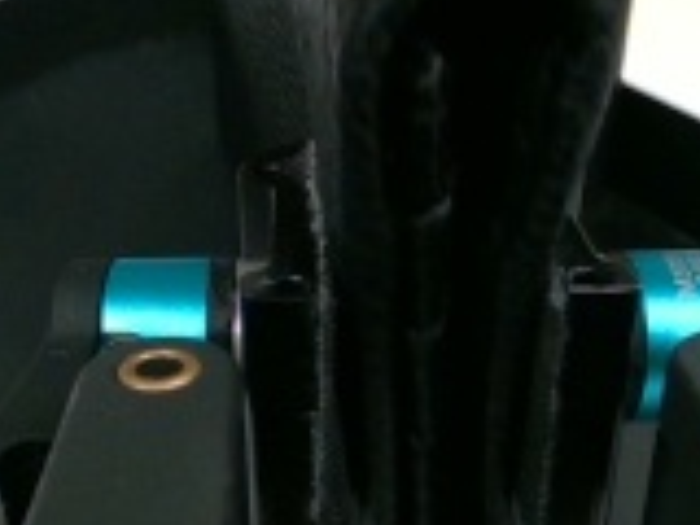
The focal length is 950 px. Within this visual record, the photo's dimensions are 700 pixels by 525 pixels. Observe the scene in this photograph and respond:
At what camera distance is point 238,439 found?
68mm

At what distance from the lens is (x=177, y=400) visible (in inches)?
2.80

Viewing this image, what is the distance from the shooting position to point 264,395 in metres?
0.085

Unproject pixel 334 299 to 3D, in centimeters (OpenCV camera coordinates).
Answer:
(-0.1, 0.3, 8.4)

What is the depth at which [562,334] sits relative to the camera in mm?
84

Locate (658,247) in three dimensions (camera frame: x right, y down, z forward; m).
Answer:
(0.067, -0.003, 0.209)

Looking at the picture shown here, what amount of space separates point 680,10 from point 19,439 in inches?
12.05

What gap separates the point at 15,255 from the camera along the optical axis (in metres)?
0.225

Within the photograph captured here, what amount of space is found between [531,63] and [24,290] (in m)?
0.170

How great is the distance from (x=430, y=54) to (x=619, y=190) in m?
0.156

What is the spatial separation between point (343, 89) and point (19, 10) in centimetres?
22.3

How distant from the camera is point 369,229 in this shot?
75 millimetres

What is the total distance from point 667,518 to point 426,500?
21 mm

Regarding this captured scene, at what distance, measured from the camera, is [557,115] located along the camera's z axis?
0.238ft

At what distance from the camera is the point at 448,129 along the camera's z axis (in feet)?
0.245

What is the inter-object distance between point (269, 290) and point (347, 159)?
0.017 metres

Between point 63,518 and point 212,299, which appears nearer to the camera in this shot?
point 63,518

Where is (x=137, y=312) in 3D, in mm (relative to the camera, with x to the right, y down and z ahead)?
(-20, 5, 89)

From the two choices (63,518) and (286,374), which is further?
(286,374)

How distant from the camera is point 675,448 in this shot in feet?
0.254
